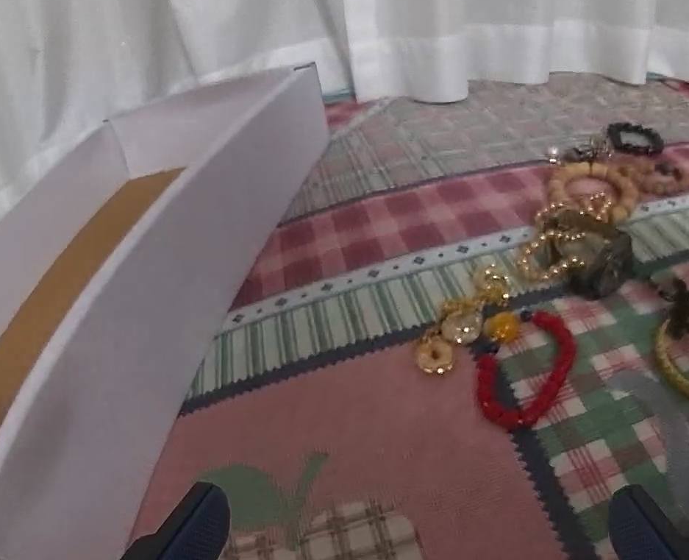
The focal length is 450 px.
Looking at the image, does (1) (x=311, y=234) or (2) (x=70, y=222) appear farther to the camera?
(2) (x=70, y=222)

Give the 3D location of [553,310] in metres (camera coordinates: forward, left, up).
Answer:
(0.256, -0.127, -0.016)

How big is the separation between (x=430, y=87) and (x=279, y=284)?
350 millimetres

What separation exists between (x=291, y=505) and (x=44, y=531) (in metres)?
0.13

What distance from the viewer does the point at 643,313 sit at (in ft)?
0.78

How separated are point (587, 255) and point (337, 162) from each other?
279 millimetres

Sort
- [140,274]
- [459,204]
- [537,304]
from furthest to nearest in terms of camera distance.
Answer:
[459,204] → [537,304] → [140,274]

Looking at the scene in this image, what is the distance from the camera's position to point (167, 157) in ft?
1.82

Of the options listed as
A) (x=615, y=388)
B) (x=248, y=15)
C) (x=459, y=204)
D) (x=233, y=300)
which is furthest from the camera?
(x=248, y=15)

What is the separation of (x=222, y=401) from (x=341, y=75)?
0.50 m

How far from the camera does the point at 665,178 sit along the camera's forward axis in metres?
0.35

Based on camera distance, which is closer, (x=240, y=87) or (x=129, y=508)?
(x=129, y=508)

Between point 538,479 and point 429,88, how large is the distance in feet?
1.59

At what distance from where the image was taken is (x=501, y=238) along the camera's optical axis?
1.043 feet

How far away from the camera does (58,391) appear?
177 millimetres

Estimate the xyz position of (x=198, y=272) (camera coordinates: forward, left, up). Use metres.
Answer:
(0.289, 0.096, 0.007)

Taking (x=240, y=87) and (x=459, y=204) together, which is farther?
(x=240, y=87)

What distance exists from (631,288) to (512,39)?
43.5 centimetres

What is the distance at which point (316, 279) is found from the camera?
32.5 centimetres

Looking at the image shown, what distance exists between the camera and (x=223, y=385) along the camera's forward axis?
27.0 cm

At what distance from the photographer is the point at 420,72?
20.83 inches

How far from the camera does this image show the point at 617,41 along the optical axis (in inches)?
20.35

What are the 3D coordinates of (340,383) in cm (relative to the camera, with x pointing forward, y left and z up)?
(25.2, 0.3, -5.8)
